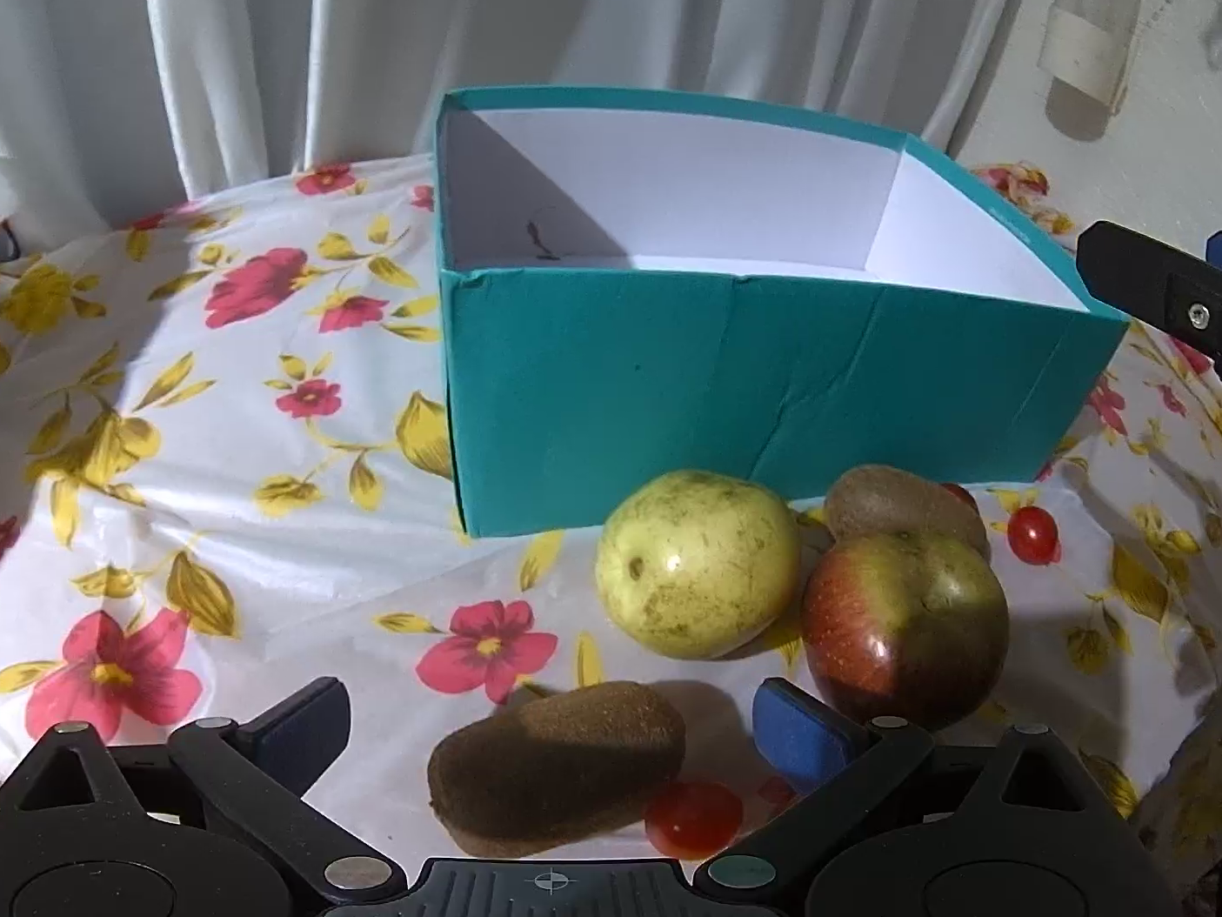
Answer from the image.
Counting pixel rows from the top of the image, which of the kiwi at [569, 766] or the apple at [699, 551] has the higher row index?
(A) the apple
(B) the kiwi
(B) the kiwi
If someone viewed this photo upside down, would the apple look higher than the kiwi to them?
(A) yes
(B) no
(B) no
